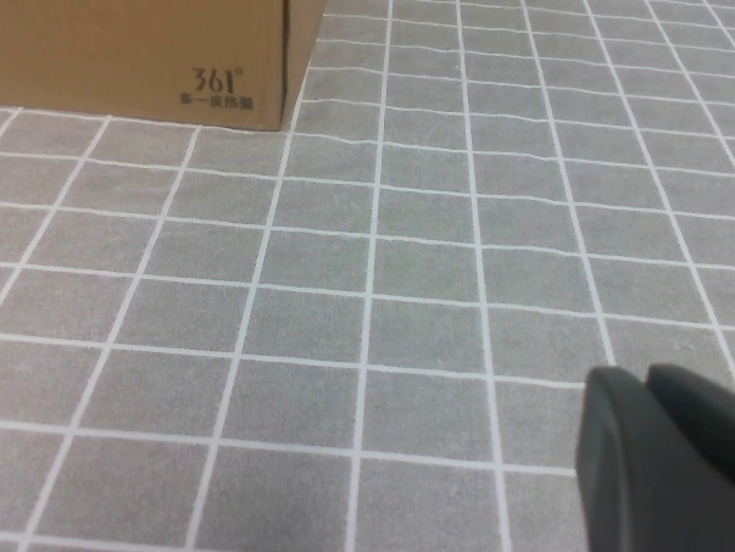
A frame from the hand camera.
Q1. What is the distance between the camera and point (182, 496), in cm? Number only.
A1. 23.3

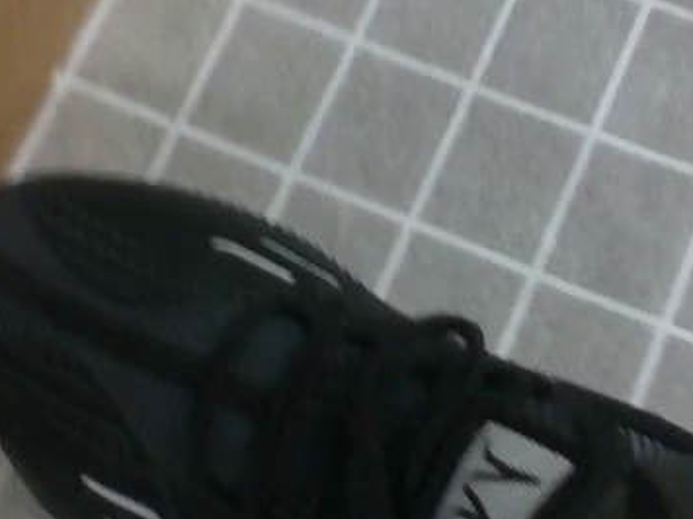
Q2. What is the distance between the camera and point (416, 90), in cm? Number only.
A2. 35.8

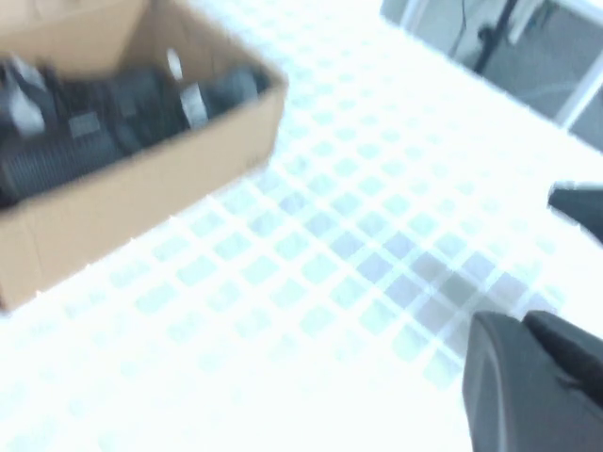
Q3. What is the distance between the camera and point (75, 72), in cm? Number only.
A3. 60.4

